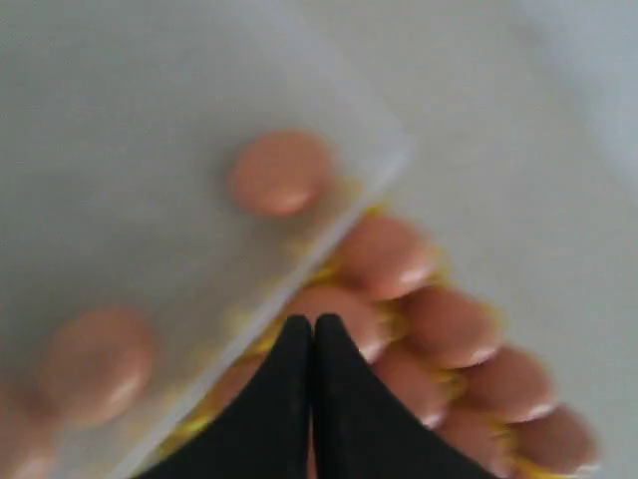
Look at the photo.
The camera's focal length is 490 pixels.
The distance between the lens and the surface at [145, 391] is twenty-five centimetres.
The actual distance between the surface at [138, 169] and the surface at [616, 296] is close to thirty-nine centimetres.
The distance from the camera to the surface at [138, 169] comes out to twenty-five centimetres.
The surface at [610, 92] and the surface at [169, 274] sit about thirty-three centimetres from each other.
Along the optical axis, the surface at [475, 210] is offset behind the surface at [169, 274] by ten centimetres.
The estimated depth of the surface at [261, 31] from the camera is twenty-nine centimetres.
